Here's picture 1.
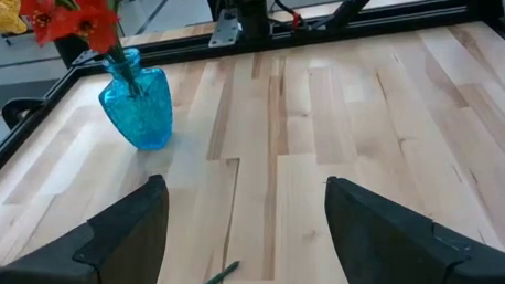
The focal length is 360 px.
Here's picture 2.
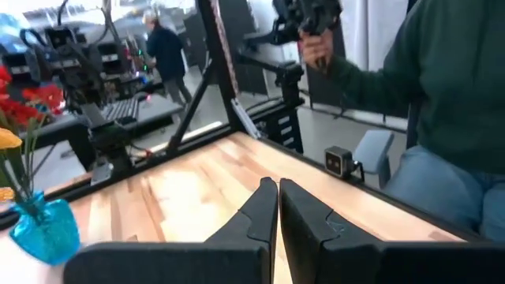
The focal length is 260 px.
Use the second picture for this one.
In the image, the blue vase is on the left.
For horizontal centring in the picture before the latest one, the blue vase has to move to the right.
